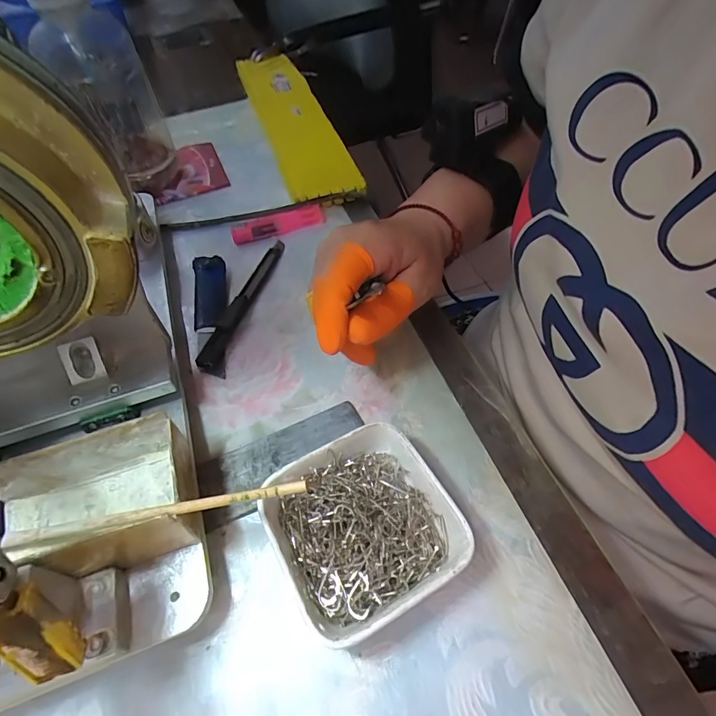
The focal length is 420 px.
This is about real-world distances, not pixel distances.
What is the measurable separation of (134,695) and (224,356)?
178 millimetres

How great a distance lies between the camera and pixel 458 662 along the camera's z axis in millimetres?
184

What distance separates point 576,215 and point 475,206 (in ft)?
0.321

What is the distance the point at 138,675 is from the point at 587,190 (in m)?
0.296

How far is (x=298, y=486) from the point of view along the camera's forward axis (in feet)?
0.537

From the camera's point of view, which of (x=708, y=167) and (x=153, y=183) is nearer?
(x=708, y=167)

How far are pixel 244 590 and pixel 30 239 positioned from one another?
0.173m

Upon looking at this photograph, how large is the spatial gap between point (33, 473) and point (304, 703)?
0.517 ft

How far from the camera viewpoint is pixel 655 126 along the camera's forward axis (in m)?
0.176

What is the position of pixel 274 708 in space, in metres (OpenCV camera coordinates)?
(-0.035, 0.146, 0.177)

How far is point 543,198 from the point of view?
0.753 ft

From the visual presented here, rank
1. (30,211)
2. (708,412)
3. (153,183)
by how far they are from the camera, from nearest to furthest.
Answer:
1. (30,211)
2. (708,412)
3. (153,183)

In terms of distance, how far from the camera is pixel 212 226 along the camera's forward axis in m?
0.370

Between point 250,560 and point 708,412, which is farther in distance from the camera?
point 250,560

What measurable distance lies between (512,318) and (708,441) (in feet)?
0.524

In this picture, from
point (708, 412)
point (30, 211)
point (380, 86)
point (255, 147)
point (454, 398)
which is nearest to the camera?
point (30, 211)

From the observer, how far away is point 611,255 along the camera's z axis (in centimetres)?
18.8

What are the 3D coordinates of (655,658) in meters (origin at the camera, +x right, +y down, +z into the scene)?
(0.126, 0.127, 0.180)

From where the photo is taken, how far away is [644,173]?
180 mm

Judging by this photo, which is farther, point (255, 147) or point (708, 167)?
point (255, 147)

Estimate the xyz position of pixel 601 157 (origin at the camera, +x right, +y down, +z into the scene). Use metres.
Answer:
(0.109, -0.090, 0.191)

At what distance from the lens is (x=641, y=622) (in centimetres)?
18.8

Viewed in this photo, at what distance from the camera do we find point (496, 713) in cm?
17.3
